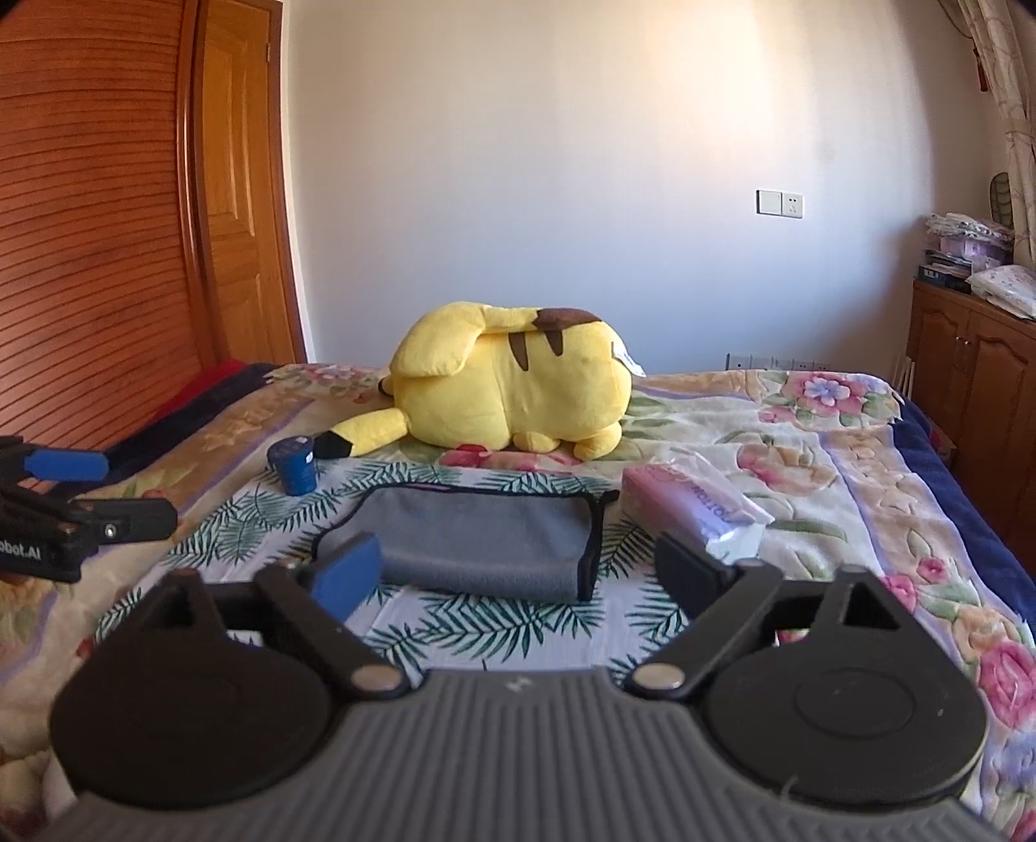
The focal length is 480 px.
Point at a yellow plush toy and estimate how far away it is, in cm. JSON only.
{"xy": [484, 375], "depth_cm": 73.2}
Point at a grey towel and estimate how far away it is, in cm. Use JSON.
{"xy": [440, 536], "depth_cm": 51.8}
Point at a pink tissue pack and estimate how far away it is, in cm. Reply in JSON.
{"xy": [685, 498], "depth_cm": 46.9}
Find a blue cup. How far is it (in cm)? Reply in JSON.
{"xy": [289, 457], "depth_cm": 58.8}
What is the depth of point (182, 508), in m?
0.586
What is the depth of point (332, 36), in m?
1.399
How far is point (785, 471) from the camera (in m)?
0.639
